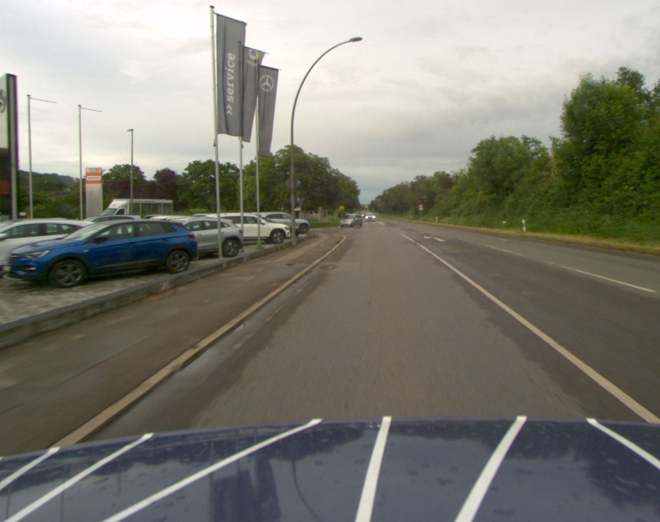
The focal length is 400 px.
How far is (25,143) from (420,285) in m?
45.6

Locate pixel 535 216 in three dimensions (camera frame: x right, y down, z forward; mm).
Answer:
(15145, -3175, 27137)

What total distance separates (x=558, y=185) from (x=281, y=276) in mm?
21243

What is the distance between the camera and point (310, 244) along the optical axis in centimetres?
2127

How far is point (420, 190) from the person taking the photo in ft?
251

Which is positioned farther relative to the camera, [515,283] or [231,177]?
[231,177]

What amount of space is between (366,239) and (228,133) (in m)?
12.5

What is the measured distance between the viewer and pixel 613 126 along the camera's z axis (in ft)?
62.8

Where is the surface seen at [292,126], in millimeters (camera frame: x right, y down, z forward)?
(-1663, -6440, 18929)

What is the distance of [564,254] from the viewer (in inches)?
487

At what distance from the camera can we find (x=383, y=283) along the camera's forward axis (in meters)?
9.43

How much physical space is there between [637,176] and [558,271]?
39.2 feet

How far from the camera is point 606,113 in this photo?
1945cm

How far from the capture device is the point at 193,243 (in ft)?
42.8

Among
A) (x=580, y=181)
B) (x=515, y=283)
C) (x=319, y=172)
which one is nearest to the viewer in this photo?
(x=515, y=283)

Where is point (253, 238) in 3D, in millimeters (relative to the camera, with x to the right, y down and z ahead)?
(-3777, -1230, 21466)

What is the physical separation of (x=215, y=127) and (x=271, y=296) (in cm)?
896

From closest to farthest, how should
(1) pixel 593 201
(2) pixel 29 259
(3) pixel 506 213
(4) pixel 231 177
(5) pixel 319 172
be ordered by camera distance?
(2) pixel 29 259 < (1) pixel 593 201 < (3) pixel 506 213 < (5) pixel 319 172 < (4) pixel 231 177

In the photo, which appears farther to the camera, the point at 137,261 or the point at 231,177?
the point at 231,177

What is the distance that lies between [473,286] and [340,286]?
3.06 m

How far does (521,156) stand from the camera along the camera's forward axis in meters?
33.3

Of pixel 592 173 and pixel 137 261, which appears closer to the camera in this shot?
pixel 137 261

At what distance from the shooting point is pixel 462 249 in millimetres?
15518
